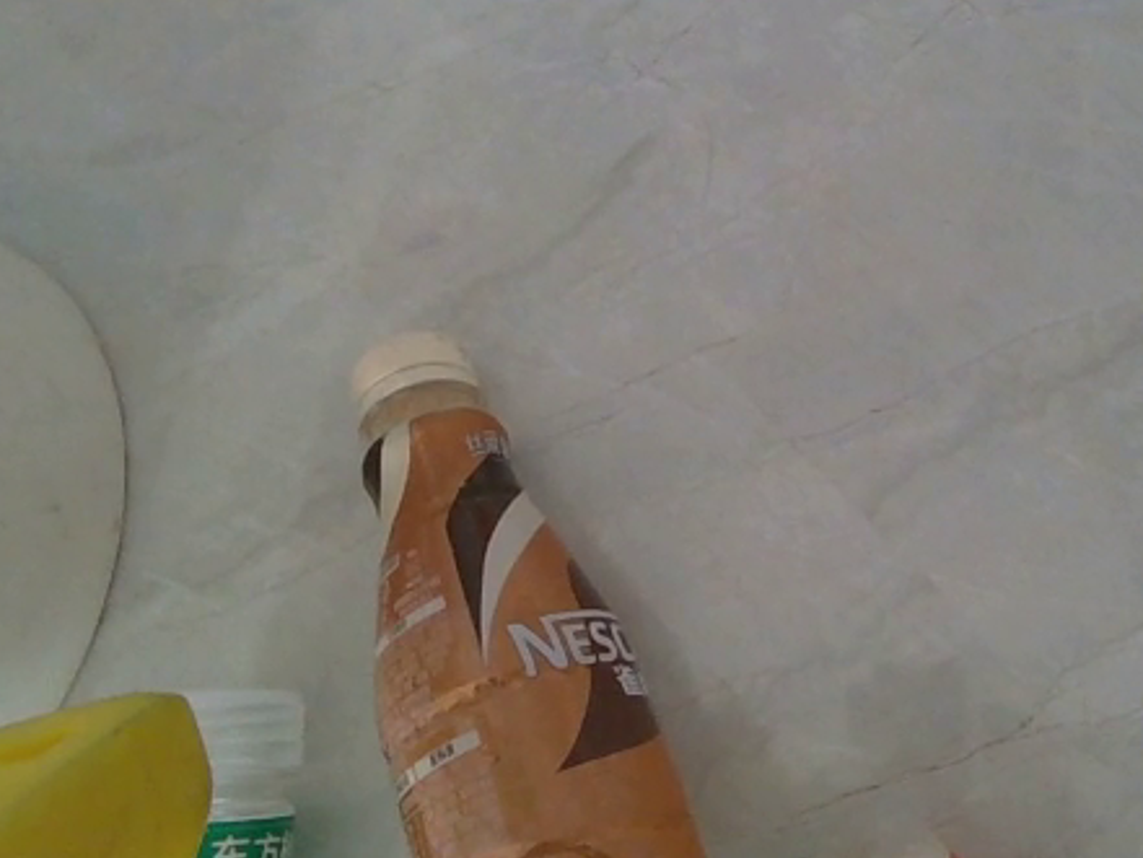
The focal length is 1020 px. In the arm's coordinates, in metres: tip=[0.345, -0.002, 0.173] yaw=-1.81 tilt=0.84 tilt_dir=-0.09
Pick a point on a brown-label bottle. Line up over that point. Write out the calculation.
Brown-label bottle: at (558, 854)
Spot straight below the gripper: (820, 745)
Gap right in the image ≈ -0.046 m
Gap up in the image ≈ -0.019 m
Image right, in the arm's axes = (cos(yaw), sin(yaw)) = (cos(-1.81), sin(-1.81)) = (-0.237, -0.972)
Image up, in the arm's axes = (-sin(yaw), cos(yaw)) = (0.972, -0.237)
Move = gap right × image right + gap up × image up = -0.046 × (-0.237, -0.972) + (-0.019) × (0.972, -0.237) = (-0.008, 0.049) m
New position = tip + move = (0.345, -0.002) + (-0.008, 0.049) = (0.337, 0.047) m
Length of the move = √((-0.008)² + 0.049²) = 0.050 m
Already lined up (within 0.02 m)? 0.050 ≥ 0.02, so no
